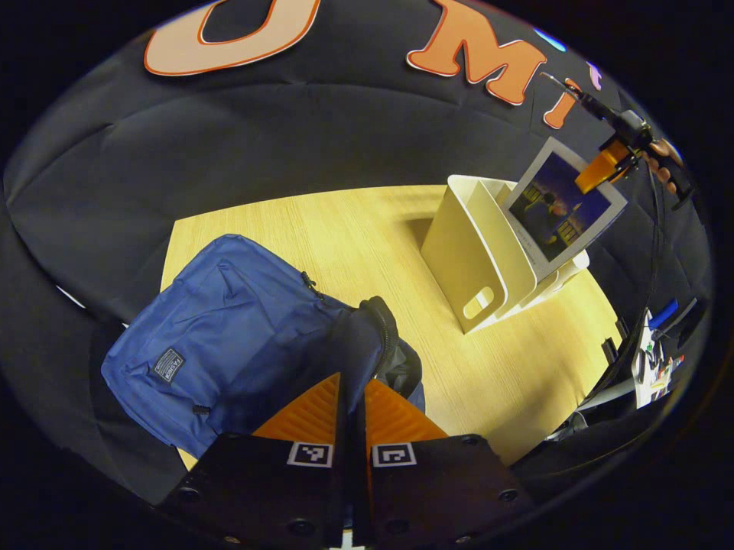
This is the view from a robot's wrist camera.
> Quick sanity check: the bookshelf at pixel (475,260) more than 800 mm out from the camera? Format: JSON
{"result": false}
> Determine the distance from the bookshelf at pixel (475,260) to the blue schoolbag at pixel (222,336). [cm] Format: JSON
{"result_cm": 35.8}
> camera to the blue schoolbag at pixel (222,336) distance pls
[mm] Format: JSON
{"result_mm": 230}
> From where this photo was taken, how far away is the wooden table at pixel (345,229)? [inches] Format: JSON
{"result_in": 19.5}
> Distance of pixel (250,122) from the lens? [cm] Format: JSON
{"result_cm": 30.7}
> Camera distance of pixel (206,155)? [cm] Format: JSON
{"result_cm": 32.9}
